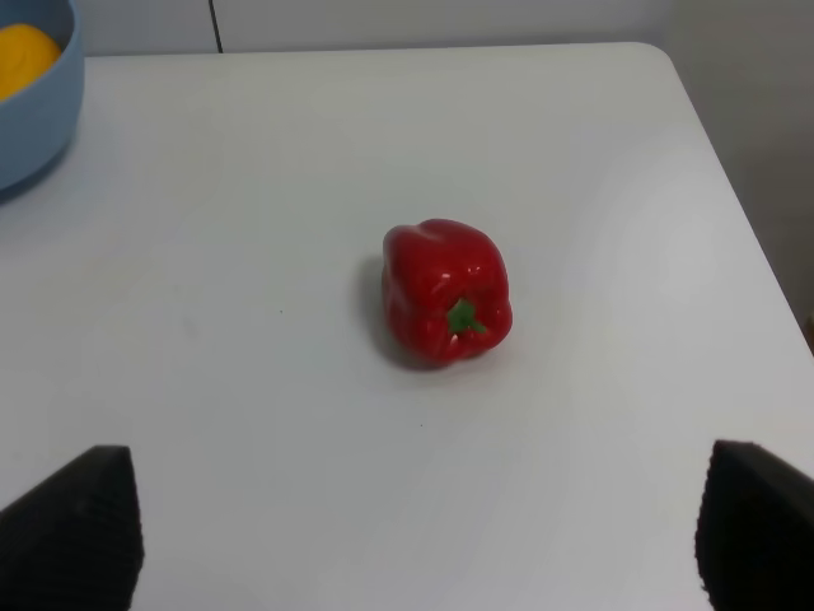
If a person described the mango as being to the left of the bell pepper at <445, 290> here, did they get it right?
yes
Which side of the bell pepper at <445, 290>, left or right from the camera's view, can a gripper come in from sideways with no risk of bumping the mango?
right
